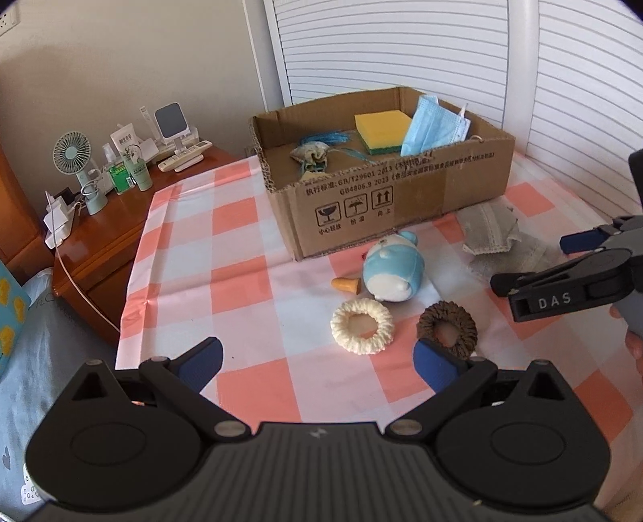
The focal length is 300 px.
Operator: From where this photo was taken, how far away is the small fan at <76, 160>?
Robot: 0.478 m
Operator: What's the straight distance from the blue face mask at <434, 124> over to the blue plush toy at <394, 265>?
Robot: 0.175 m
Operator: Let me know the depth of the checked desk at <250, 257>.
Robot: 0.279 m
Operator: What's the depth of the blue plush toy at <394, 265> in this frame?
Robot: 0.194 m
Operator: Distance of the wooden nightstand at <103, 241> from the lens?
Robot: 0.456 m
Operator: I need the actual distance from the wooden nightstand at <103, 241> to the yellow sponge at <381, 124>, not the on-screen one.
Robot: 0.512 m
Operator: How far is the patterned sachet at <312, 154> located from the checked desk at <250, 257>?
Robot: 0.136 m
